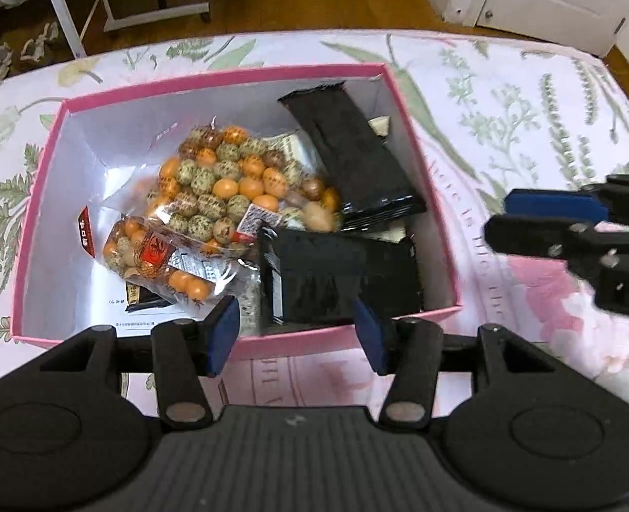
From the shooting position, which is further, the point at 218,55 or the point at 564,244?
the point at 218,55

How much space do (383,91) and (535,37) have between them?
59.68 inches

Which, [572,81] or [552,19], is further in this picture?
[552,19]

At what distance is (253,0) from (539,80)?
1.102m

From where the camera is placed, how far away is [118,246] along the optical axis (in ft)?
0.903

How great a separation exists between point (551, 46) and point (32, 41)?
5.099 ft

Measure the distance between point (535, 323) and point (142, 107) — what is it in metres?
0.408

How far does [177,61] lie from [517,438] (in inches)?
19.58

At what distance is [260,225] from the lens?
0.720 feet

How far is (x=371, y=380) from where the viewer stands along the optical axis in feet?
0.944

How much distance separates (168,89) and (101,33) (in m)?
1.145

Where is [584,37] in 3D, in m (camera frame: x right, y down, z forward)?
(1.288, -0.957, 1.169)

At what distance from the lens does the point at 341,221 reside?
240 mm

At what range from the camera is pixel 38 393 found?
0.210 ft

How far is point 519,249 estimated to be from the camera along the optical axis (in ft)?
0.499

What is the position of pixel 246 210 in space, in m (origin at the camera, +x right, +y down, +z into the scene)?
(-0.042, -0.028, 0.228)

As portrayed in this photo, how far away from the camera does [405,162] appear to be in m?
0.270

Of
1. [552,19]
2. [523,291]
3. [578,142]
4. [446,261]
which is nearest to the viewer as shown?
[446,261]

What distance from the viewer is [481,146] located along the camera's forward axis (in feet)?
1.264

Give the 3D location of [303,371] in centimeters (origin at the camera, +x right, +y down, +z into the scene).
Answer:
(-0.8, 9.2, 28.9)

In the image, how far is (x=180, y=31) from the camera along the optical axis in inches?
40.19

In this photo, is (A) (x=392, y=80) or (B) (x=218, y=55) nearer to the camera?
(A) (x=392, y=80)

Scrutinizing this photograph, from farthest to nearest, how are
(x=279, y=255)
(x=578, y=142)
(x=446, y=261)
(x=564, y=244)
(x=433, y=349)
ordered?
(x=578, y=142) → (x=446, y=261) → (x=279, y=255) → (x=564, y=244) → (x=433, y=349)
